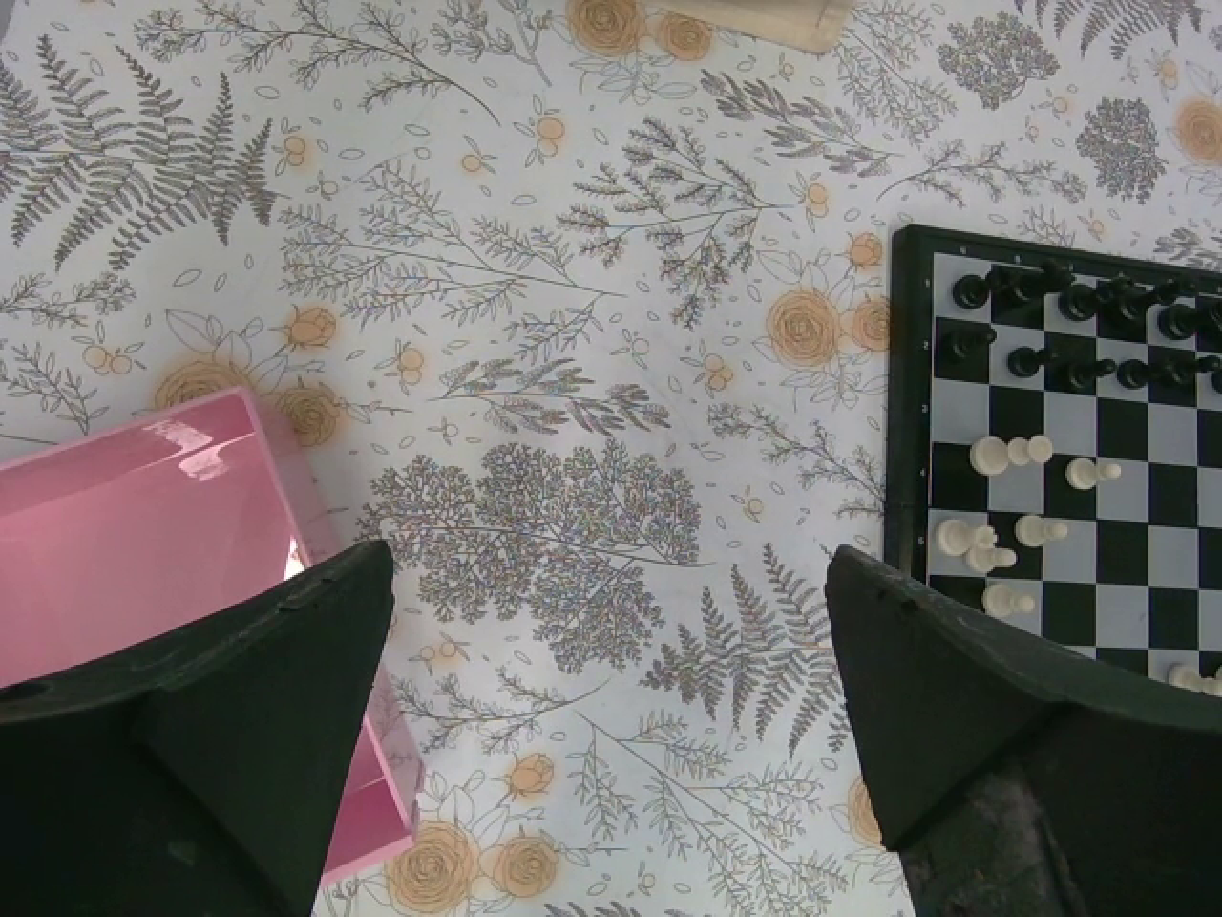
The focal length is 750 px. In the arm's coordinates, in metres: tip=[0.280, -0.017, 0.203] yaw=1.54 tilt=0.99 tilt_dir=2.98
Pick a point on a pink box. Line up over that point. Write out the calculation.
Pink box: pixel (134, 554)
Where the gripper would land: (526, 555)
Offset right in the picture ≈ -0.162 m
Offset up in the picture ≈ -0.002 m
Picture right, in the arm's axes = (cos(yaw), sin(yaw)) = (cos(1.54), sin(1.54)) = (0.031, 1.000)
Picture up, in the arm's axes = (-sin(yaw), cos(yaw)) = (-1.000, 0.031)
Move = offset right * picture right + offset up * picture up = -0.162 * (0.031, 1.000) + (-0.002) * (-1.000, 0.031) = (-0.003, -0.162) m
Goal = tip + move = (0.280, -0.017) + (-0.003, -0.162) = (0.277, -0.179) m
Length of the move = sqrt((-0.003)^2 + (-0.162)^2) = 0.162 m
Already lined up (within 0.02 m)? 0.162 >= 0.02, so no
